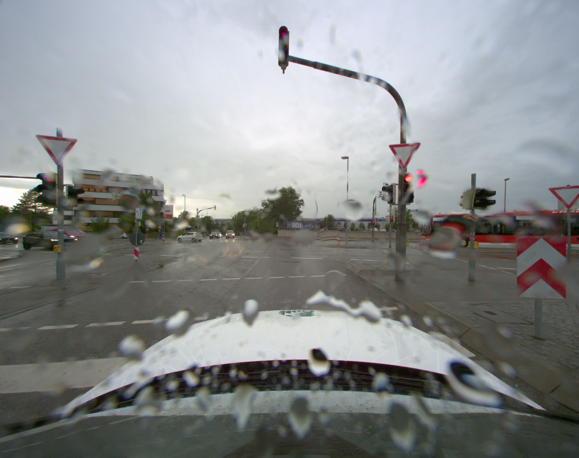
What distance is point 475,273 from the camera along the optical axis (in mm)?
2983

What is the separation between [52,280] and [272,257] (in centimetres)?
824

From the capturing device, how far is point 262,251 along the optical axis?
1532 cm

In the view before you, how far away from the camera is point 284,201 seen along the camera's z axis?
46.9 metres

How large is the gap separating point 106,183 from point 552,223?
80.1m

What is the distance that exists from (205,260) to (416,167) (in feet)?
33.9

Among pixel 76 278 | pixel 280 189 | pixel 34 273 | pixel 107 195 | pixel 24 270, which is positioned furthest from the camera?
pixel 107 195

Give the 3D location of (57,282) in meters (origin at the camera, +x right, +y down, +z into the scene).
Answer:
(-7.06, 1.61, 6.49)

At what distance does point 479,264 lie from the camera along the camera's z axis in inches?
117

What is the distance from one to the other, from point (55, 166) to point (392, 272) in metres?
10.1

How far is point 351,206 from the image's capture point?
19602 millimetres

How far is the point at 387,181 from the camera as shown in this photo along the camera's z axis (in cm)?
644

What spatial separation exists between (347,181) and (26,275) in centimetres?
1989

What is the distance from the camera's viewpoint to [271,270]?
8.18m

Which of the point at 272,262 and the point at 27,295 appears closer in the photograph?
the point at 27,295

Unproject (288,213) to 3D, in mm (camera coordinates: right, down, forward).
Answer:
(-1110, -3133, 49382)

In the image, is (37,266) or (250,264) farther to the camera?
(37,266)

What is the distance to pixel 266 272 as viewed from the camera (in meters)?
7.76

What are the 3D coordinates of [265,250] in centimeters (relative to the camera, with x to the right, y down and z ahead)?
(-217, 169, 1650)

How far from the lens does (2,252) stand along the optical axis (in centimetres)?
1684

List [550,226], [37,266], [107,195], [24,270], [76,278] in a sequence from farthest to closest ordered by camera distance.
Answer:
[107,195], [550,226], [37,266], [24,270], [76,278]

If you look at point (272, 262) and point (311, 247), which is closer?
point (272, 262)

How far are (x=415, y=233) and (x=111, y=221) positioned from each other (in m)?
70.2
